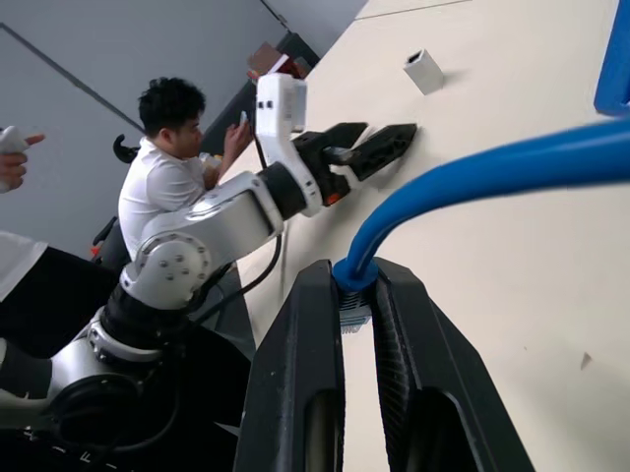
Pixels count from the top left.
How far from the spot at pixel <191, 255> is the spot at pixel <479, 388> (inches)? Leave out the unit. 10.1
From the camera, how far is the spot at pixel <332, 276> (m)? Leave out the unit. 0.084
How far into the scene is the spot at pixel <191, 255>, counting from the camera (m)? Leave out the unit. 0.289
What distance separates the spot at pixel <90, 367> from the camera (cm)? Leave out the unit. 30.6
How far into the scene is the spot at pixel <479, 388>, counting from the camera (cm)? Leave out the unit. 6.1
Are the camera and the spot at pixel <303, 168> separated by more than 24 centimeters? yep
